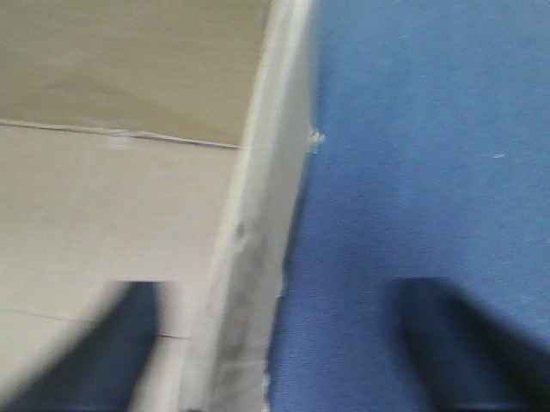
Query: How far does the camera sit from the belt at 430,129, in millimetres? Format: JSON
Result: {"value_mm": 366}
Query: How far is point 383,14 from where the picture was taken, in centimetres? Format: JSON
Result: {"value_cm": 41.9}
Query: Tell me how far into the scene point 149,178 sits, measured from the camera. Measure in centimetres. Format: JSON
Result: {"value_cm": 34.6}
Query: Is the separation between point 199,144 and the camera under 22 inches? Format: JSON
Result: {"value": true}
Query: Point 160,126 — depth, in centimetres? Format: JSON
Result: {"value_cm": 34.7}
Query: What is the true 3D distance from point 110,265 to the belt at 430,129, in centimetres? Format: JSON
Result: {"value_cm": 28.0}
